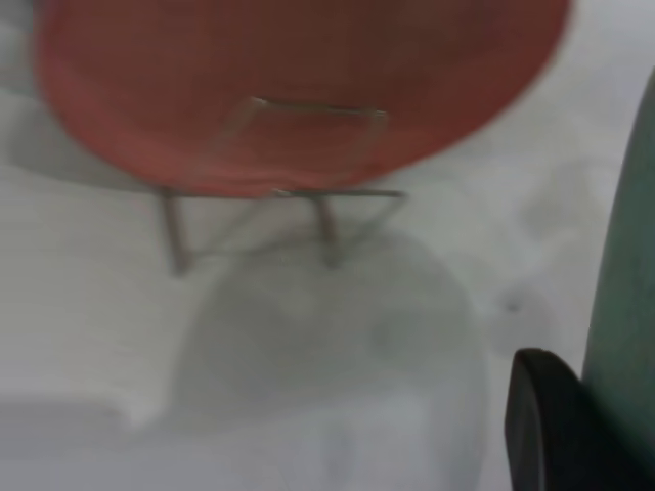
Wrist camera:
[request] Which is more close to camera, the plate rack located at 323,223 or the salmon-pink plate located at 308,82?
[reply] That would be the salmon-pink plate.
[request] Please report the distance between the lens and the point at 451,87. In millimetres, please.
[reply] The depth is 285 mm.
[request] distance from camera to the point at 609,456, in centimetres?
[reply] It's 9.1 cm away.
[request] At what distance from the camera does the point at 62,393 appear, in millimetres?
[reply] It's 271 mm away.
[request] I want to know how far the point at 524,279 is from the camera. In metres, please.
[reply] I'd estimate 0.402 m.
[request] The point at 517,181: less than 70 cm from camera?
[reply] Yep.
